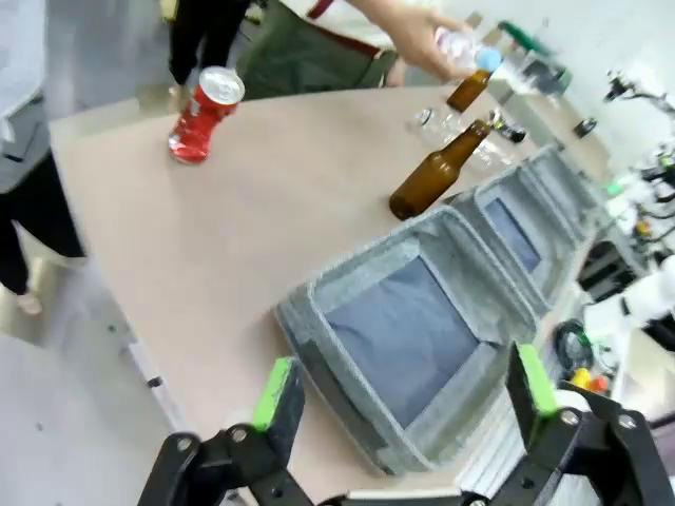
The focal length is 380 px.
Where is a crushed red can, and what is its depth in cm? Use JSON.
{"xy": [218, 94], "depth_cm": 36.5}
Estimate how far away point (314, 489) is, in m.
0.322
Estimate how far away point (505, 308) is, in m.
0.493
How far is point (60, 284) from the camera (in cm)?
101.9
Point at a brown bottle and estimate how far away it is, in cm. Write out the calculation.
Location: (437, 173)
Edges: (428, 156), (454, 182)
Size in pixels = √((454 - 428)² + (182 - 156)²) = 37 px
Actual size ≈ 5.0 cm
Distance from the camera = focal length · actual size / size in pixels = 380 · 5.0 / 37 = 51.4 cm
